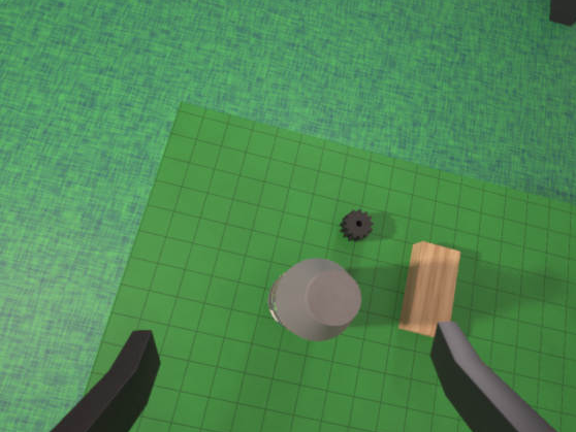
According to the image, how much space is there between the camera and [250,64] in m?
1.325

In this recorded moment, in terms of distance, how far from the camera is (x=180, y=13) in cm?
133.9

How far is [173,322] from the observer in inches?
14.48

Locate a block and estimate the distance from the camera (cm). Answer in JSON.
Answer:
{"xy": [428, 288], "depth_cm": 37.3}

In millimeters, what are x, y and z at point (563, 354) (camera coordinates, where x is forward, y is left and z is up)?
(399, -282, -142)

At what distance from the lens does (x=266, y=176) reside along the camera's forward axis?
407mm

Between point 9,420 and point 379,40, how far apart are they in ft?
5.237

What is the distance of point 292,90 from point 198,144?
0.985 m

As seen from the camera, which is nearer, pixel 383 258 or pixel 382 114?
pixel 383 258

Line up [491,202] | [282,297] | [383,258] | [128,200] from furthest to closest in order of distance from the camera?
[128,200]
[491,202]
[383,258]
[282,297]

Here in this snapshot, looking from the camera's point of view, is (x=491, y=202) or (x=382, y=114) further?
(x=382, y=114)

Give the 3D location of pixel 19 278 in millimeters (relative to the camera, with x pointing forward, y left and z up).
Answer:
(1110, 743, -174)

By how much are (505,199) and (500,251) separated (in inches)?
2.32

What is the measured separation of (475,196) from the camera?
42.7cm

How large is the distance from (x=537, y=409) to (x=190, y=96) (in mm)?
1203

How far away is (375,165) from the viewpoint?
42.2cm

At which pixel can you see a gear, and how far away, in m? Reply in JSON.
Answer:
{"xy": [360, 225], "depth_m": 0.388}

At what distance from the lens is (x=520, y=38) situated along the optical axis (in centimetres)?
146.6

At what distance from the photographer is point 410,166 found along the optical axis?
16.78 inches

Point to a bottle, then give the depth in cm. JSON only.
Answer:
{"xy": [321, 299], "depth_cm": 21.5}
